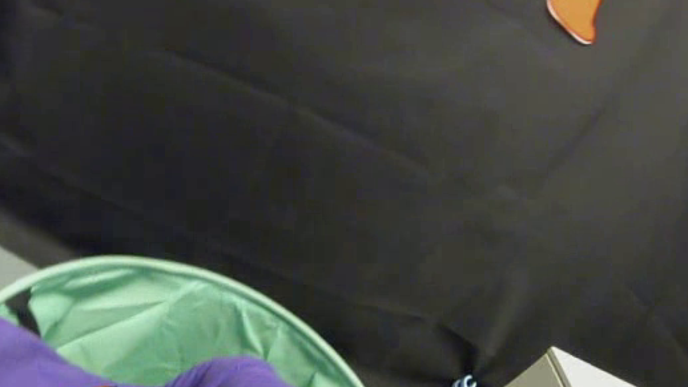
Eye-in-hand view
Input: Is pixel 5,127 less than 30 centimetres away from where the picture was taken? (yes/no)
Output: no
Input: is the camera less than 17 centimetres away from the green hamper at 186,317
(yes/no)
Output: no
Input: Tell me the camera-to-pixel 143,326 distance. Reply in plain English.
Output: Maybe 34.1 centimetres.
